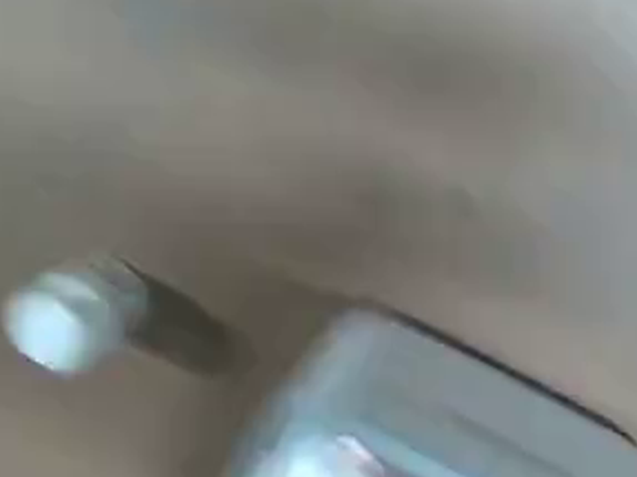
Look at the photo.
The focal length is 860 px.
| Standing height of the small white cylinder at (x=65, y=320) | 5.9 cm |
